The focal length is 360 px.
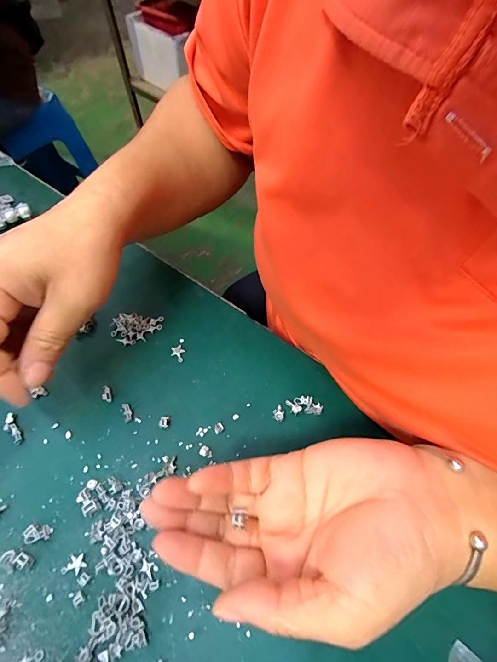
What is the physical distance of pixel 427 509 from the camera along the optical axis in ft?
0.496

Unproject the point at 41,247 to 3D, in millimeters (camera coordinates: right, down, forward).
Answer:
(-106, -43, 184)

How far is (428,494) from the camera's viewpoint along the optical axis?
15.6cm

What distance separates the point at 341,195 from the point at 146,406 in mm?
186

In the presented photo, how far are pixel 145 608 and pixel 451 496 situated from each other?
0.553 ft

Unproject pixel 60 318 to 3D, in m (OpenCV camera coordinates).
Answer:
(-0.102, -0.007, 0.195)

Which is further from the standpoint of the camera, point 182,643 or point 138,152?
point 138,152

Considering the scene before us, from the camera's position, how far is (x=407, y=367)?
0.178 meters

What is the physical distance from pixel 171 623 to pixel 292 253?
0.211m

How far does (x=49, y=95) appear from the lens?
36.52 inches

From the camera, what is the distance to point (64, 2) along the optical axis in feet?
6.300

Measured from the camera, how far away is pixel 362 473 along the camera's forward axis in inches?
6.62

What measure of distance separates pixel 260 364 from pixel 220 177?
160 mm

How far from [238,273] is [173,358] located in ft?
3.202

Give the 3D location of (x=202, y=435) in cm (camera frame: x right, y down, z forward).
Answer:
(-3.1, 7.1, 24.3)

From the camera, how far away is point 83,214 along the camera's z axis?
199mm

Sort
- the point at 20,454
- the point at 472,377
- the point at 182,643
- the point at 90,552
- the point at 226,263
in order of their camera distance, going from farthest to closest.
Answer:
the point at 226,263 > the point at 20,454 > the point at 90,552 > the point at 182,643 > the point at 472,377

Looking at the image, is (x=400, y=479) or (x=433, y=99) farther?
(x=400, y=479)

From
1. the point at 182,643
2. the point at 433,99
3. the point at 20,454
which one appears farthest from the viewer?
the point at 20,454

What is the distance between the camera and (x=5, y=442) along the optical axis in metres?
0.241

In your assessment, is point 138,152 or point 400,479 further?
point 138,152

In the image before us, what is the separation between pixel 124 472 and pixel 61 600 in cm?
7.0

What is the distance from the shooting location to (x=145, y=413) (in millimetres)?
252
